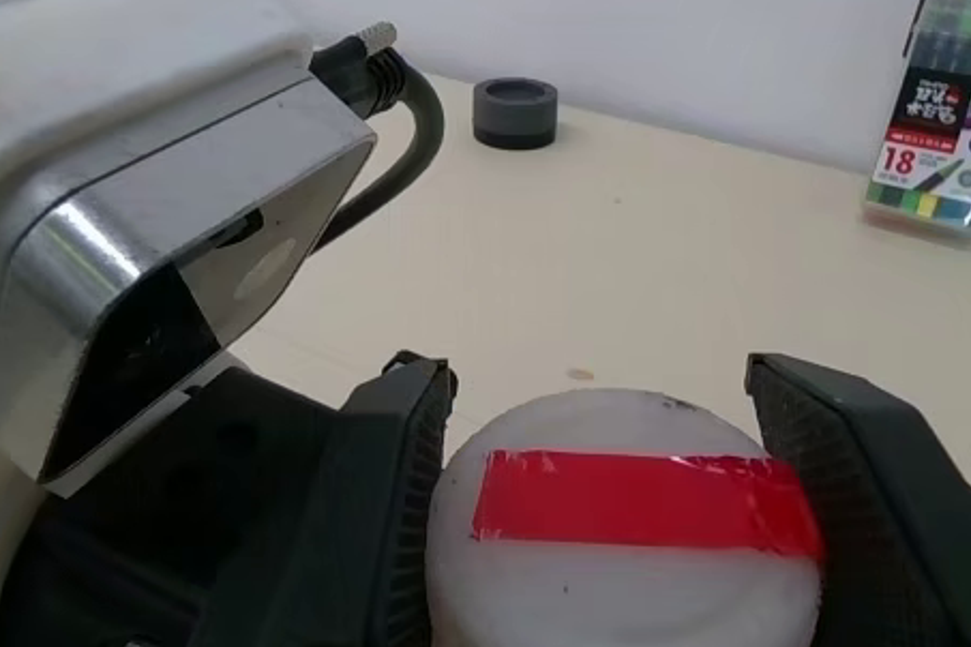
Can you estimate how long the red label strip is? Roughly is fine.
I'd put the red label strip at 3 cm.

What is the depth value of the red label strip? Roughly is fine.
8 cm or so.

